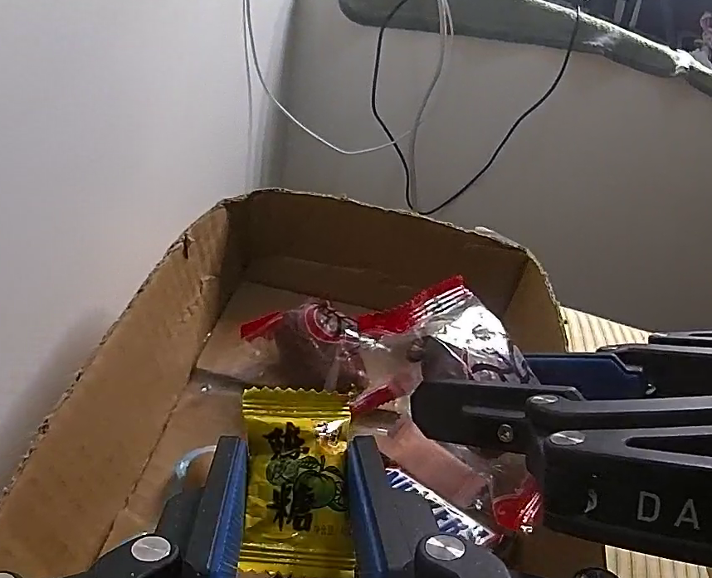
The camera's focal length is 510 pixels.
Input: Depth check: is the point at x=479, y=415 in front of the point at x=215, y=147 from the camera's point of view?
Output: yes
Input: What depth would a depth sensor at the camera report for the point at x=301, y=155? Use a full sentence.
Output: The camera sees the point at x=301, y=155 at a depth of 62.8 cm.
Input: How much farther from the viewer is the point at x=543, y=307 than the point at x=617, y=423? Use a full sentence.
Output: Depth-wise, the point at x=543, y=307 exceeds the point at x=617, y=423 by 14.0 cm.
